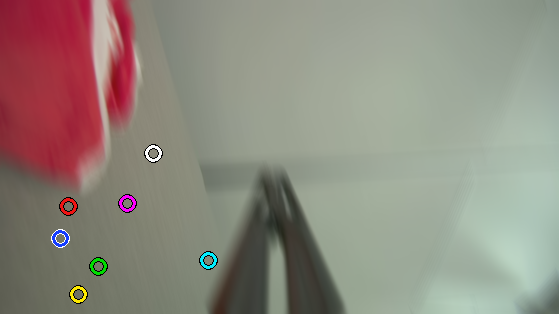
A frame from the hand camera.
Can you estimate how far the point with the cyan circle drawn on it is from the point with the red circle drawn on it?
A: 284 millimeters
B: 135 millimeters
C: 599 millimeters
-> A
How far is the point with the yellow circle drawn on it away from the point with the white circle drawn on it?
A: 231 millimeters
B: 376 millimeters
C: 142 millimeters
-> C
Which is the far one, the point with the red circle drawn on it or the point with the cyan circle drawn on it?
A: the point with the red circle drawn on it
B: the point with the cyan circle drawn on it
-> B
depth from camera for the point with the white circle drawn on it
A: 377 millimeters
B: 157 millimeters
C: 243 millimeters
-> C
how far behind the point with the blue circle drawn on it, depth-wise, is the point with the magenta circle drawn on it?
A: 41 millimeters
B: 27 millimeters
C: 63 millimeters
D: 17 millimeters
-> C
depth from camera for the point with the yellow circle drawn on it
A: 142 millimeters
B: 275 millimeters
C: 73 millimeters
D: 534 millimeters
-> A
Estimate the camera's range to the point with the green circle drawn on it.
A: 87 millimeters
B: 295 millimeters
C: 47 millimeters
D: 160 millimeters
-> D
